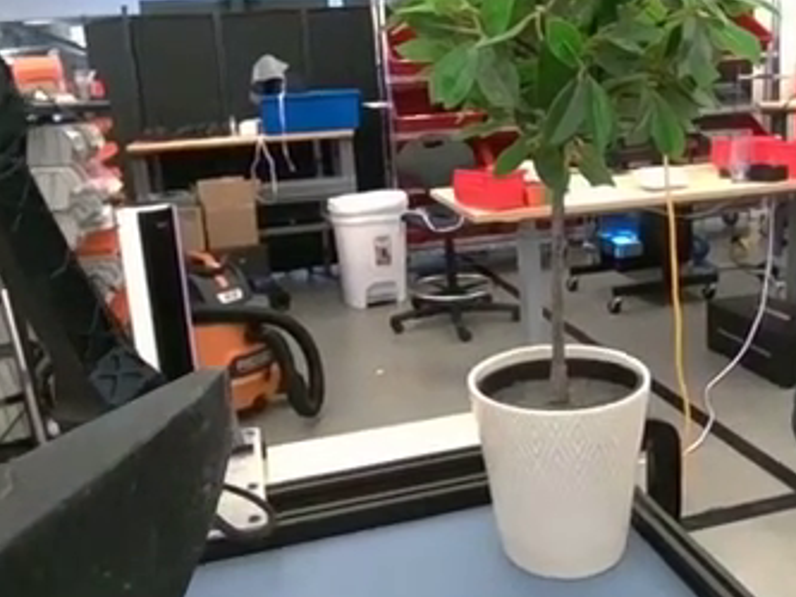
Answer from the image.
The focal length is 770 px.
In this image, the potted plant sits on the gripper's right.
Along the tool axis, the potted plant sits beyond the tool tip by thirty-seven centimetres.
